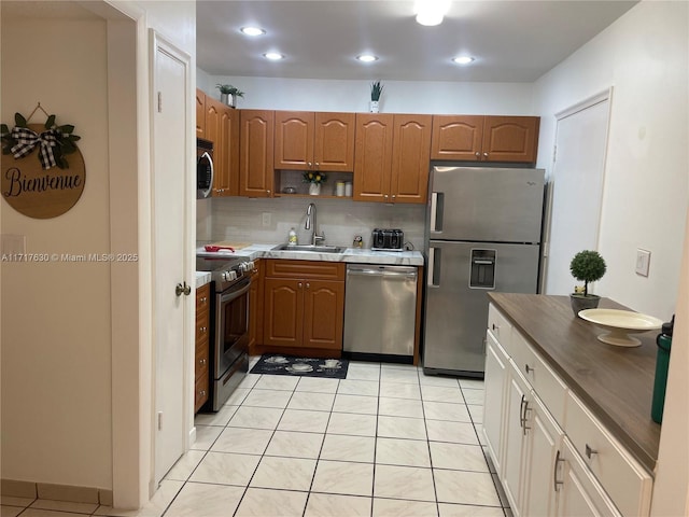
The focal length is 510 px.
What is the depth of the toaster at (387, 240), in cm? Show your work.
Edge pixels: (371, 239), (404, 239)
True size ~ 29.6 cm
Size in pixels = 404 - 371 = 33 px
Depth = focal length * true size / size in pixels = 510 * 29.6 / 33 = 457.5 cm
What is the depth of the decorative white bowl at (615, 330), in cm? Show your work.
Edge pixels: (578, 315), (662, 325)
True size ~ 31.9 cm
Size in pixels = sqrt((662 - 578)**2 + (325 - 315)**2) = 85 px
Depth = focal length * true size / size in pixels = 510 * 31.9 / 85 = 191.4 cm
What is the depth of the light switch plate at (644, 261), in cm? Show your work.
Edge pixels: (644, 249), (641, 276)
True size ~ 13.0 cm
Size in pixels = sqrt((644 - 641)**2 + (276 - 249)**2) = 27 px
Depth = focal length * true size / size in pixels = 510 * 13.0 / 27 = 245.6 cm
